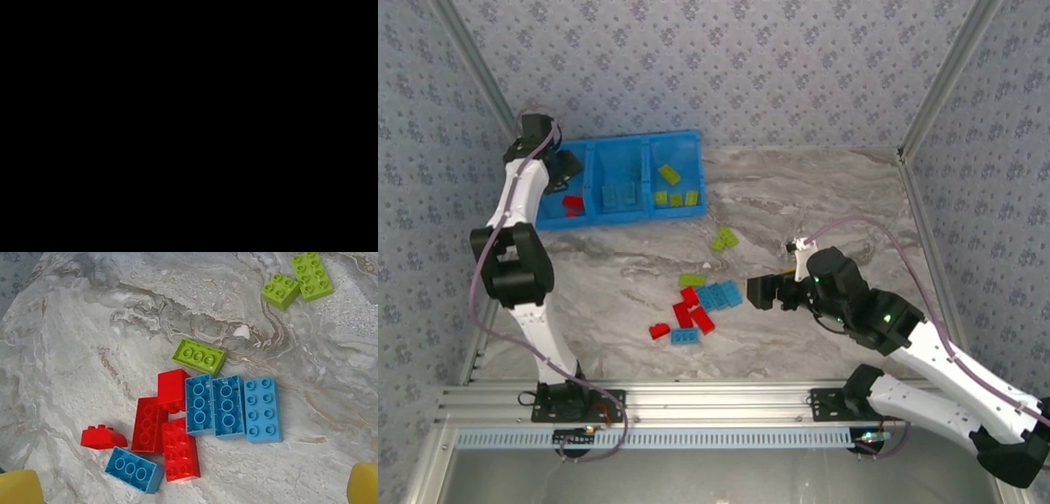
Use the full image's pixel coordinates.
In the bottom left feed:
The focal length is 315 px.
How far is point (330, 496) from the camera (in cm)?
27.3
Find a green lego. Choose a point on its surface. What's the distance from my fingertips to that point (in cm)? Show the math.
Where the fingertips would meet: at (195, 481), depth ≈ 9.3 cm
Green lego: at (200, 355), depth ≈ 38.3 cm
Ahead = object depth - fingertip depth = 38.3 - 9.3 = 29.0 cm
Right of the fingertips ≈ 1.0 cm
Down from the fingertips ≈ -4.5 cm
Distance = √(ahead² + right² + down²) = √(29.0² + 1.0² + (-4.5)²) = 29.4 cm
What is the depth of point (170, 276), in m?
0.475
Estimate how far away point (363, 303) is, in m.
0.330
